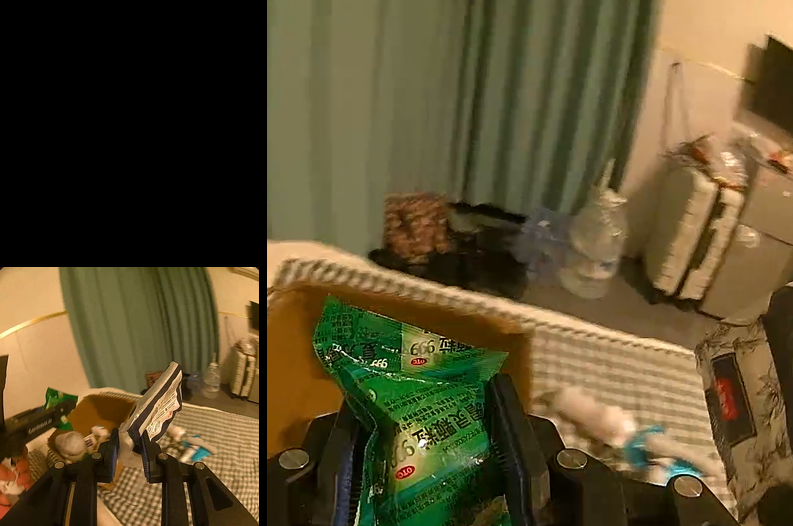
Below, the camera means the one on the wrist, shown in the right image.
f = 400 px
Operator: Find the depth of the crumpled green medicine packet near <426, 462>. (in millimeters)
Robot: 79 millimeters
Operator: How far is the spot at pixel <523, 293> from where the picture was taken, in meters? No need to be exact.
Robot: 1.56 meters
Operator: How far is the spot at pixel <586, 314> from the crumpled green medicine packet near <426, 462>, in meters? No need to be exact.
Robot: 1.50 meters
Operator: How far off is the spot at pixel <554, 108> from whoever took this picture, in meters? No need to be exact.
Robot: 1.80 meters
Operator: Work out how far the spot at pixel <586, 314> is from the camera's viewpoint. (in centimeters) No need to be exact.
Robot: 156 centimeters
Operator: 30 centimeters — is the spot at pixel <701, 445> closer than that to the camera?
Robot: no
